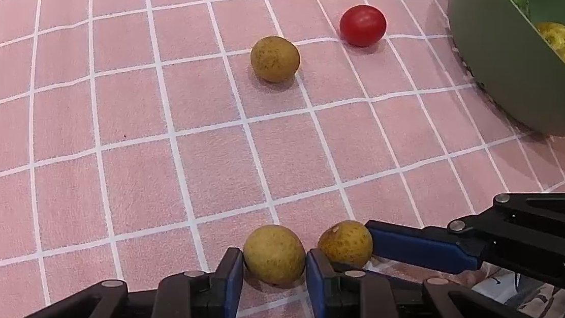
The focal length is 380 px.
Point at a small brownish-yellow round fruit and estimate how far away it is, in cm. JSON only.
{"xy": [272, 250], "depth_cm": 14.7}
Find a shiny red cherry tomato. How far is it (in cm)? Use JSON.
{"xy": [363, 25], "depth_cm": 22.3}
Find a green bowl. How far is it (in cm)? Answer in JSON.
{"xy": [506, 55], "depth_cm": 19.8}
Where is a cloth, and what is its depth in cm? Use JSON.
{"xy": [74, 124], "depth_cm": 17.9}
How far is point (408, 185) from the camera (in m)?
0.20
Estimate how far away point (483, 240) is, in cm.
14.1
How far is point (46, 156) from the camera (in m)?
0.17
